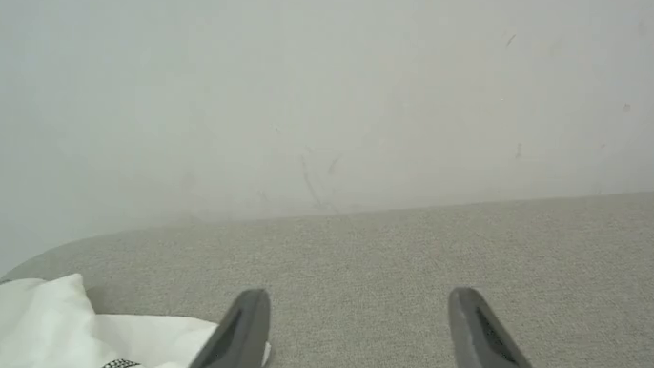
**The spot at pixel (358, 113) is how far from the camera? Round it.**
Approx. 55 cm.

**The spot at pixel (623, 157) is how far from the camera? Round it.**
Approx. 57 cm.

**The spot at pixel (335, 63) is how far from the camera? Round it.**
Approx. 53 cm.

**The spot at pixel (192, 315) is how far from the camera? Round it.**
Approx. 33 cm.

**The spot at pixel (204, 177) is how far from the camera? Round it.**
Approx. 60 cm.

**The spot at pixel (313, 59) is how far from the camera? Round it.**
Approx. 53 cm.

